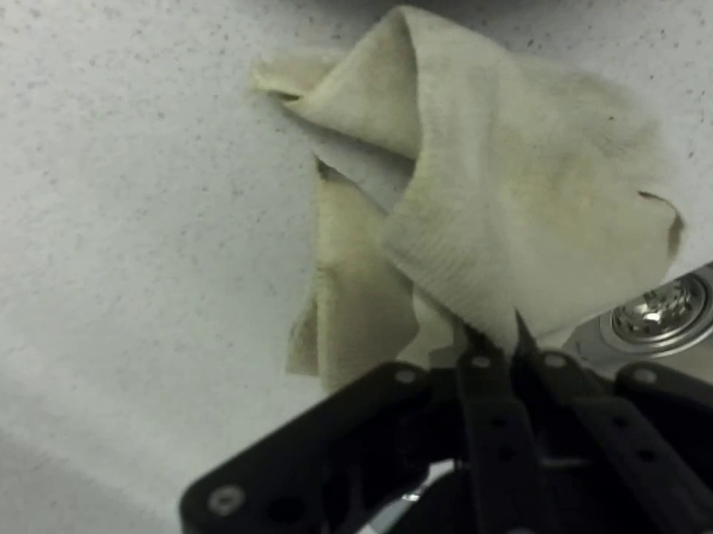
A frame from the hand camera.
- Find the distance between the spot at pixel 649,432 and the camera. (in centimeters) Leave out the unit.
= 9.2
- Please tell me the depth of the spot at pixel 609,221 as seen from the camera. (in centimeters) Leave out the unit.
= 17.9
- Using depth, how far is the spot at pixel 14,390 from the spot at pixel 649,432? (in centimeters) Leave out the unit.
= 33.2
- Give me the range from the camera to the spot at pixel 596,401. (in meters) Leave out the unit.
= 0.102
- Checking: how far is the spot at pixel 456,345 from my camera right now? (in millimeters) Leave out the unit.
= 153
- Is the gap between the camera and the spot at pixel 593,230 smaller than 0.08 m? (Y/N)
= N
